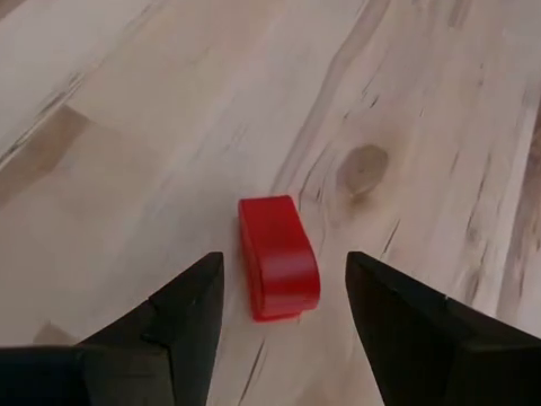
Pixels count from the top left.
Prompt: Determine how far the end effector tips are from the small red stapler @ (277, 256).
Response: About 0.8 cm.

